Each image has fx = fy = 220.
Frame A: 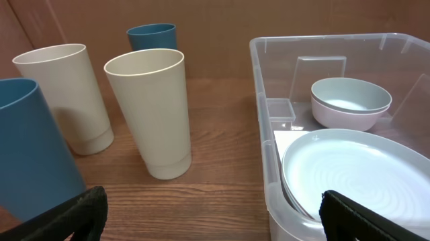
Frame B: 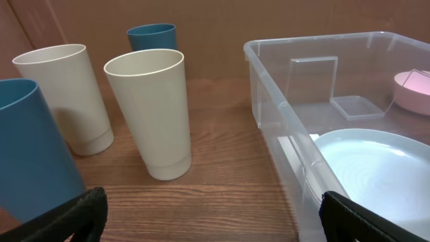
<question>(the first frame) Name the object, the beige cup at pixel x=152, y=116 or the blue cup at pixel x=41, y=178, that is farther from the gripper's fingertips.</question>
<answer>the blue cup</answer>
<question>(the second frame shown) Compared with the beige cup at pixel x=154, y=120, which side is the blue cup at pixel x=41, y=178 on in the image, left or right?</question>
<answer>left</answer>
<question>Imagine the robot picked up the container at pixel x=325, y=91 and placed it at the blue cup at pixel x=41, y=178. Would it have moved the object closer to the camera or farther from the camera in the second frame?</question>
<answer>closer</answer>
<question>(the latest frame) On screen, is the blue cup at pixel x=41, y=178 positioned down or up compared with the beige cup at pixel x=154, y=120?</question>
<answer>down</answer>
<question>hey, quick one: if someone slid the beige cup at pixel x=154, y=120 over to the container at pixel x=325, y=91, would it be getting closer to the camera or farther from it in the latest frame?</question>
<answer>farther</answer>
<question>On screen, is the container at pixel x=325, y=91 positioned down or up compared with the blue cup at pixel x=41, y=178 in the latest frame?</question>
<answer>up</answer>
